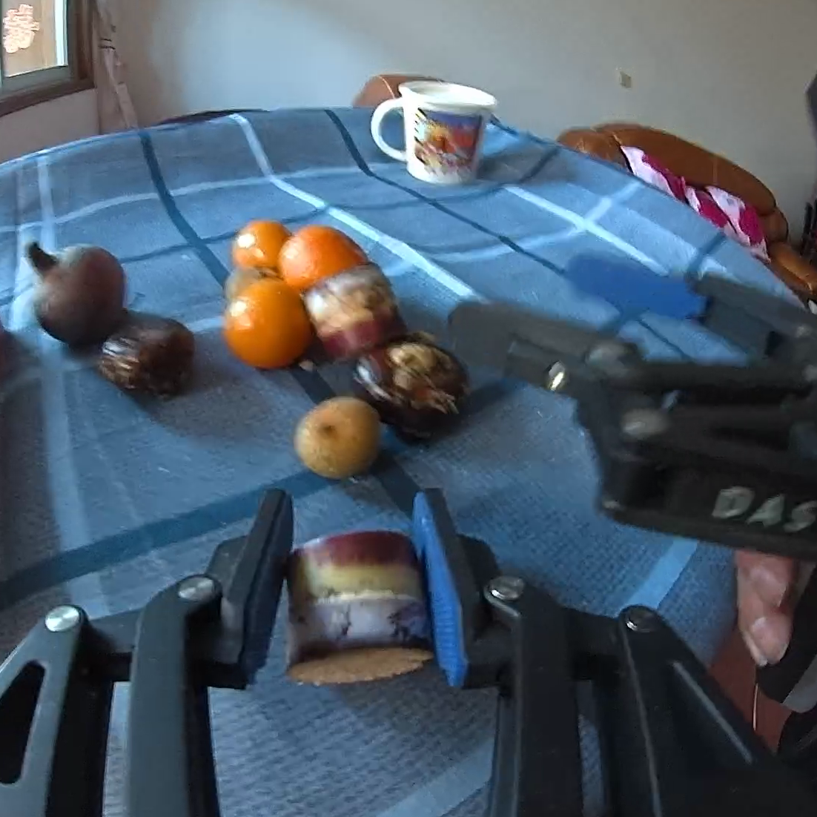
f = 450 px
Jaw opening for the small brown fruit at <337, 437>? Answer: I'd put it at 2.7 centimetres.
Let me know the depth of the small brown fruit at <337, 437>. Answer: 13.6 centimetres, roughly.
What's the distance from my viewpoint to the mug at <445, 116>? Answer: It's roughly 36.7 centimetres from the lens.
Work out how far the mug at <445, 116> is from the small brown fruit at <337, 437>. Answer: I'd say 36.8 centimetres.
